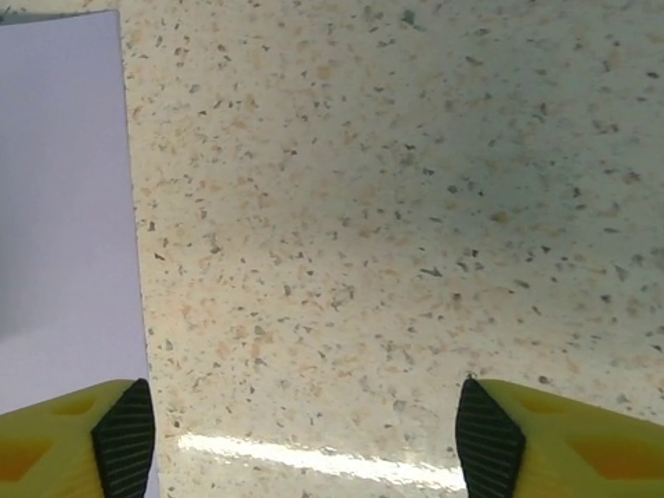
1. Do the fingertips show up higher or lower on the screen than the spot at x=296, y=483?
Higher.
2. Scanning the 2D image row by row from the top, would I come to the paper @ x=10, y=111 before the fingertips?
Yes.
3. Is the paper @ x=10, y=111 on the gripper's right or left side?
Left.
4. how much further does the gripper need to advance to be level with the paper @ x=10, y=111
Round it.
5 inches.
